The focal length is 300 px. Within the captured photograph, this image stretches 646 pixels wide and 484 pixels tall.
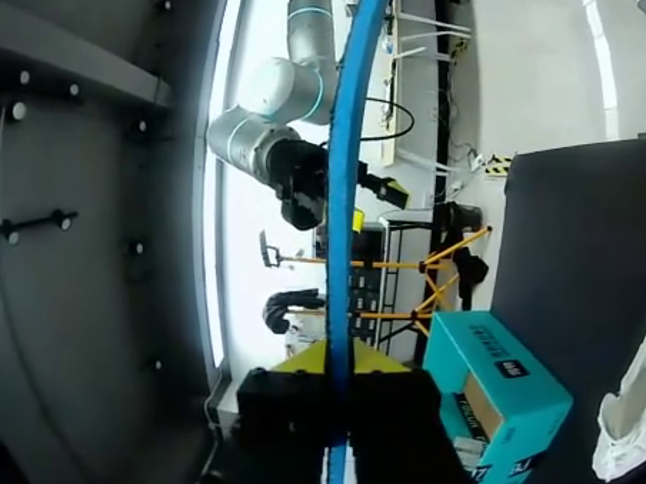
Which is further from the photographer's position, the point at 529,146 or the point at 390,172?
the point at 390,172

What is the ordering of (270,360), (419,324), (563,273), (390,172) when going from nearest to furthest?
(563,273), (419,324), (390,172), (270,360)

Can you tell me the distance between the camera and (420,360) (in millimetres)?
3352

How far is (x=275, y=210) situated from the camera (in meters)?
3.15

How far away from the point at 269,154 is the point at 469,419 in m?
0.79

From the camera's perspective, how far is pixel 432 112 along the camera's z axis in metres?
2.93

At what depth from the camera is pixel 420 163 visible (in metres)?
2.85

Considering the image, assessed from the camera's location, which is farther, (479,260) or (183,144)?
(183,144)

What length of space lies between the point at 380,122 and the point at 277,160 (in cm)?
277.4

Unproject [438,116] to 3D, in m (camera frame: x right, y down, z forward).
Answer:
(1.253, -1.378, 2.930)

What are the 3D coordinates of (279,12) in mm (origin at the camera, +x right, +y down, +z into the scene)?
(-518, -2559, 2621)

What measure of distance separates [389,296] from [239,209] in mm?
1913

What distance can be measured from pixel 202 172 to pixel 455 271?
8.718ft

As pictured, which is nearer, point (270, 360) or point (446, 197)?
point (446, 197)

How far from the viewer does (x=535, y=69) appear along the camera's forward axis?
1285 mm

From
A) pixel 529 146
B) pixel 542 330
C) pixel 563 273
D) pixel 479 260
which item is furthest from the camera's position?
pixel 479 260

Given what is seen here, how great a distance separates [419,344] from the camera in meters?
3.41

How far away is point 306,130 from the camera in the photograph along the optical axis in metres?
2.96

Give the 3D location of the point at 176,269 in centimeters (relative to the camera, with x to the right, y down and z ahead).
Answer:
(-162.7, 30.7, 306.1)

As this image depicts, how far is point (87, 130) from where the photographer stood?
1.92 m

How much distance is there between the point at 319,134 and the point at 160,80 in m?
1.77

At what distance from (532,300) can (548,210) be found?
18.8cm

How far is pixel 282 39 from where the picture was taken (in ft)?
8.87
